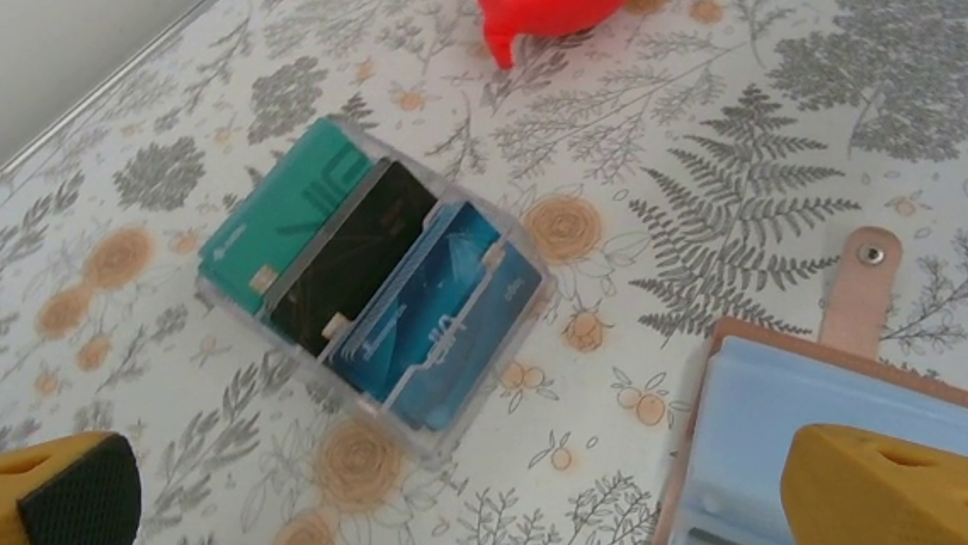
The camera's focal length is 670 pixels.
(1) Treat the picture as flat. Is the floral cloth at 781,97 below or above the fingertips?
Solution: Above
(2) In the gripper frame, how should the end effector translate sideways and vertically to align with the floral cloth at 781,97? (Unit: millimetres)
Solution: Right 177 millimetres; down 26 millimetres
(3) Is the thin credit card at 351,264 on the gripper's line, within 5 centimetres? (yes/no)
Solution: No
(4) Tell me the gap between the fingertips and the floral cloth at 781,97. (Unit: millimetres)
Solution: 335 millimetres
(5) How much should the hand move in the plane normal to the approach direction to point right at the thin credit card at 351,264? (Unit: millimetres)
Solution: Left 44 millimetres; down 72 millimetres
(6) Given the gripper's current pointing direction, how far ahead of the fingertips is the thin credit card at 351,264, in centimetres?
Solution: 18.2 centimetres
